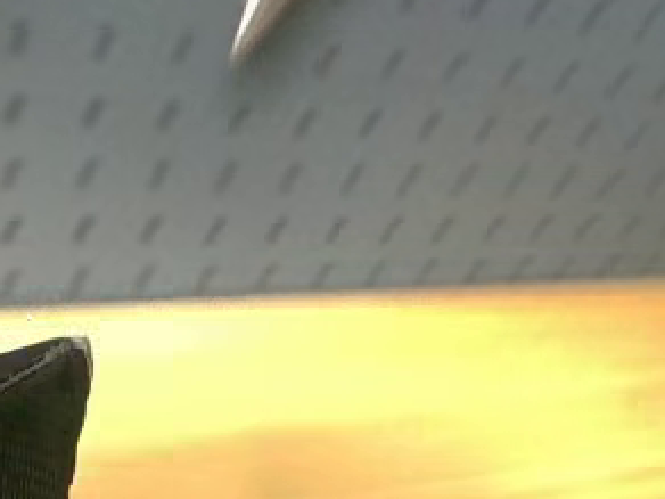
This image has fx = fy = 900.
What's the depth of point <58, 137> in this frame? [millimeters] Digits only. 289
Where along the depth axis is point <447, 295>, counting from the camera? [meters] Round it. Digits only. 0.41
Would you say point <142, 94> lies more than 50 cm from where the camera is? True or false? False.
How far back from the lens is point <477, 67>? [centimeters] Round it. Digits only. 32
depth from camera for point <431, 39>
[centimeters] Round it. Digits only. 30
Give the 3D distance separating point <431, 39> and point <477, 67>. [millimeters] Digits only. 23
